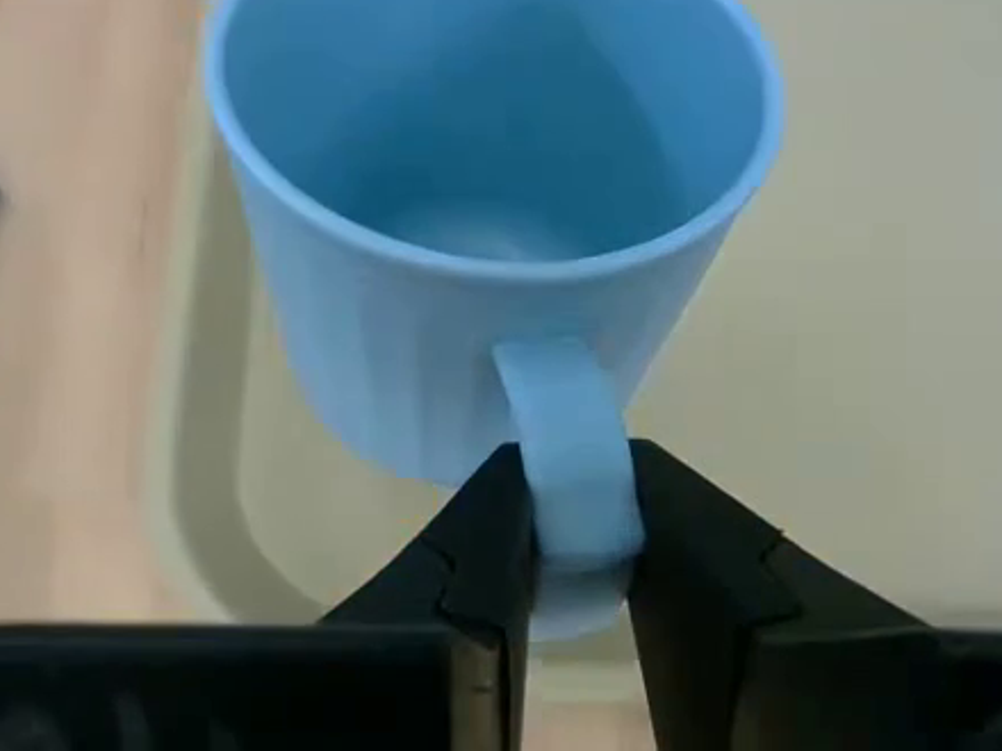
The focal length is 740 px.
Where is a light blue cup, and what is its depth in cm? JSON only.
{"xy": [497, 92], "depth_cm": 15.8}
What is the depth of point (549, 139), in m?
0.164
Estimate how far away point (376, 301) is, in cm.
10.0
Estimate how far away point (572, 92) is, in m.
0.154
